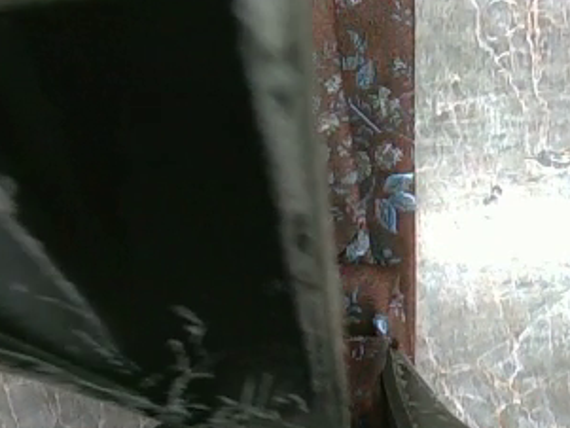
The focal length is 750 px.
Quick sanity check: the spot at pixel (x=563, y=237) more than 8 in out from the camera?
No

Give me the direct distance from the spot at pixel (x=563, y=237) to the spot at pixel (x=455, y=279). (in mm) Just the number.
23

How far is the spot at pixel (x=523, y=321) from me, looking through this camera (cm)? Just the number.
15.1

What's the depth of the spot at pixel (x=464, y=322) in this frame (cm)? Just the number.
15.2

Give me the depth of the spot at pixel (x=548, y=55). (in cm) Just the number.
13.7

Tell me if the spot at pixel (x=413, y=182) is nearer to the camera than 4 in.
No

